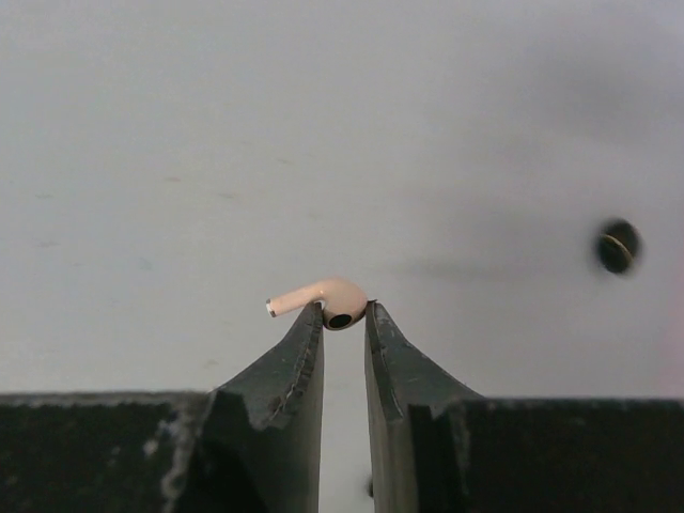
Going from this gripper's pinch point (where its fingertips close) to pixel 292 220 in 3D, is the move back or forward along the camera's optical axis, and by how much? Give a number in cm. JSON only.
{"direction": "forward", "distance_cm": 13.4}

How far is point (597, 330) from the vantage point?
462mm

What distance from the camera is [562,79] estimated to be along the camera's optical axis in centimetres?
38.3

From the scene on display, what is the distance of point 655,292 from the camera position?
20.08 inches

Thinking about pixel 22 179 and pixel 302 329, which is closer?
pixel 302 329

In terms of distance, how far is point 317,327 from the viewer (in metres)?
0.119

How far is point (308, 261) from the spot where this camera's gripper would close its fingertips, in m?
0.146

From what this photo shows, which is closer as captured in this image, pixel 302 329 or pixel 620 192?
pixel 302 329

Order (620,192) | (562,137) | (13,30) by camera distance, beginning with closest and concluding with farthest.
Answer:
(13,30)
(562,137)
(620,192)

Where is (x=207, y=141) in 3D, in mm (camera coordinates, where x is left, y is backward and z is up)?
(74, -253, 63)

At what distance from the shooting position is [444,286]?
351 millimetres

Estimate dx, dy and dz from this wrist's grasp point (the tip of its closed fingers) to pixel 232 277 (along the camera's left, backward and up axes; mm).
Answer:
(65, -121, 6)

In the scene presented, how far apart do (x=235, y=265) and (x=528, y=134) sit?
259mm

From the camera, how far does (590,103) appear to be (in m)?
0.405

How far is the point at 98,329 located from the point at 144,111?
116 mm

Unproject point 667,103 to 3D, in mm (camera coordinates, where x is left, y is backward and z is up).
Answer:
(-335, -465, 158)

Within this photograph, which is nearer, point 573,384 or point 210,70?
point 210,70

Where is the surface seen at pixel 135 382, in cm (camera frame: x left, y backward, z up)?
(11.4, -25.3, -6.9)

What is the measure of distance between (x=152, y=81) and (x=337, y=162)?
11.4 centimetres

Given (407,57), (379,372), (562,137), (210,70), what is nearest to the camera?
(379,372)

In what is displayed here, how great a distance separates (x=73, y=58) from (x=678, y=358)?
0.643 m

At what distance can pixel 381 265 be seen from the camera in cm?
32.0

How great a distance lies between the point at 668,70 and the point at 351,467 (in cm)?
48.8

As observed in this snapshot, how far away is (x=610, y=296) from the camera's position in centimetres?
46.5

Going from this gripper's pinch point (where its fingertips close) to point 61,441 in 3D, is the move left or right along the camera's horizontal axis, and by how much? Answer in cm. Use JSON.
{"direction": "left", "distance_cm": 2.1}

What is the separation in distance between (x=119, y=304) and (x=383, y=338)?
0.187 metres

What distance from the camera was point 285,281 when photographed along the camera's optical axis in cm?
28.7
